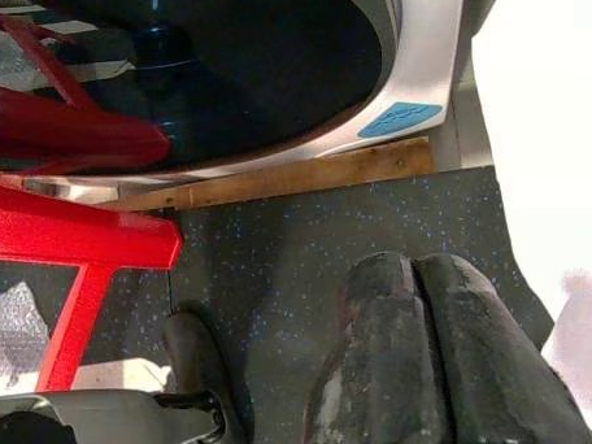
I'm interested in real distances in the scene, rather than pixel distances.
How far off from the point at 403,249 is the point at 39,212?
15.49 inches

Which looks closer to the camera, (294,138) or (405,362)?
(405,362)

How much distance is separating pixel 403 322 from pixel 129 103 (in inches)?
25.54

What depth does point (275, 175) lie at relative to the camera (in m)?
0.743

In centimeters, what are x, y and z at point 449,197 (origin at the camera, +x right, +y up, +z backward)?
(18.7, 2.9, -62.4)

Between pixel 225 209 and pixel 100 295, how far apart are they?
0.188 meters

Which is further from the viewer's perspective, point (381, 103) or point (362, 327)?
point (381, 103)

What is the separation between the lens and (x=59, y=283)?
0.738 meters

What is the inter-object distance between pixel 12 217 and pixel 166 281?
0.807 ft

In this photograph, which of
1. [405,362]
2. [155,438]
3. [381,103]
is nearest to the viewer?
[405,362]

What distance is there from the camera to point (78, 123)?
0.577 meters

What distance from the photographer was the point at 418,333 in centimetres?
6.4

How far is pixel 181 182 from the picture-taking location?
77.2cm

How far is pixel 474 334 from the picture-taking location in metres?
0.062

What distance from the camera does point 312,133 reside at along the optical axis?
0.590 m

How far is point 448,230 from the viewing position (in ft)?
2.035

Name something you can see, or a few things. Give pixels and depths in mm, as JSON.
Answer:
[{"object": "dark speckled floor mat", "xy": [287, 244], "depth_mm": 662}]

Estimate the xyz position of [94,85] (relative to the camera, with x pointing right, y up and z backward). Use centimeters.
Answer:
(-24.2, 16.4, -65.3)
